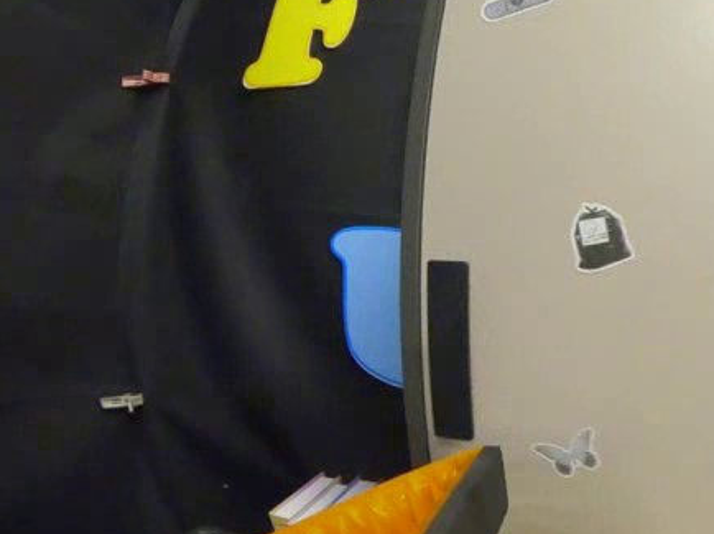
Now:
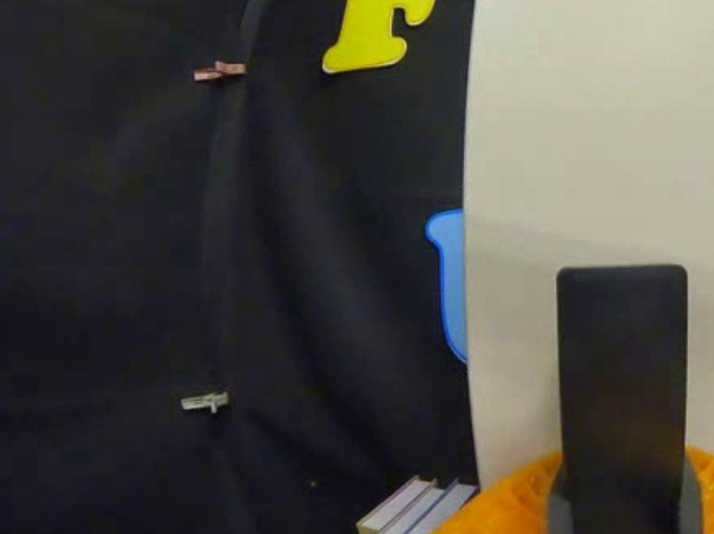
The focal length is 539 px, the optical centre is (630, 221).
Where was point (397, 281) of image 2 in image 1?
[303, 293]
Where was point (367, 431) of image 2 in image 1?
[274, 432]
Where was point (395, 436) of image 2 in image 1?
[300, 437]
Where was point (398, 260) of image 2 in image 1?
[306, 272]
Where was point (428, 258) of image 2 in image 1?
[333, 271]
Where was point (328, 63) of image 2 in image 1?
[248, 79]
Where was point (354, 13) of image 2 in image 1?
[276, 32]
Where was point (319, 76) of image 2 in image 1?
[240, 91]
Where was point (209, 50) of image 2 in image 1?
[138, 57]
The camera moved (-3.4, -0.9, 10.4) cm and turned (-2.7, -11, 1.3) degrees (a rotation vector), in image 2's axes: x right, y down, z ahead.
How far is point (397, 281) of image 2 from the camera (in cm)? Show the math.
In image 1: (303, 293)
Lens distortion: too large to triangulate
Estimated depth ≈ 83.9 cm
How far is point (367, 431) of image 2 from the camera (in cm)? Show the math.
In image 1: (274, 432)
Lens distortion: too large to triangulate
Estimated depth ≈ 84.6 cm
